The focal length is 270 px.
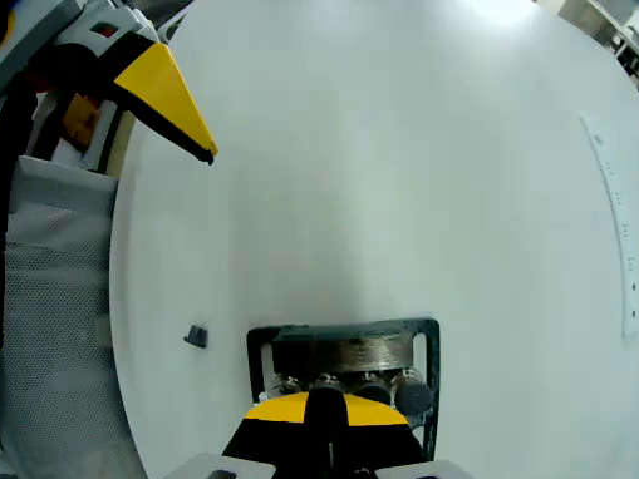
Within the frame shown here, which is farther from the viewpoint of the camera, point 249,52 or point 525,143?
point 249,52

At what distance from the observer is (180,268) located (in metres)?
0.196

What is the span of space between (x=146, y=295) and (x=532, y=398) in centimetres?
35.6

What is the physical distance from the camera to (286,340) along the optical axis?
0.451 ft

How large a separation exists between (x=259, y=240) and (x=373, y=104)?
6.02 inches

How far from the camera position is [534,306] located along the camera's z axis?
0.163 metres

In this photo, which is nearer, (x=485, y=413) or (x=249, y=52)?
(x=485, y=413)

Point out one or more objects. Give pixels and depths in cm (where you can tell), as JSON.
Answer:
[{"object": "power strip", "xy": [622, 227]}, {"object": "vise", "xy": [428, 351], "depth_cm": 16.2}, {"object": "rubber stopper", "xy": [197, 337], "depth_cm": 17.4}, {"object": "vials", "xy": [374, 390], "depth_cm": 11.1}]

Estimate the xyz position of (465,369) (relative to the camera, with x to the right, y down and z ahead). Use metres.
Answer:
(0.110, 0.094, 0.160)

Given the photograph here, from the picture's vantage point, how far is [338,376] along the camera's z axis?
12.6 cm

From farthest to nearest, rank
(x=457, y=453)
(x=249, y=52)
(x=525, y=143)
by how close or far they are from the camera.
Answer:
(x=249, y=52)
(x=525, y=143)
(x=457, y=453)

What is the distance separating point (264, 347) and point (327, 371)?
65mm

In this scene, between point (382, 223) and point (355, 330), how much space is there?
0.081 m

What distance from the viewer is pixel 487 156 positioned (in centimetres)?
19.4

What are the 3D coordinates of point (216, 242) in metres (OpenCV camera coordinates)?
(-0.080, 0.001, 0.197)

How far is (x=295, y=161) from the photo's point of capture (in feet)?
0.674

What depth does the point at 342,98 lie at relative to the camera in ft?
0.709

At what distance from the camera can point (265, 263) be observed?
190mm
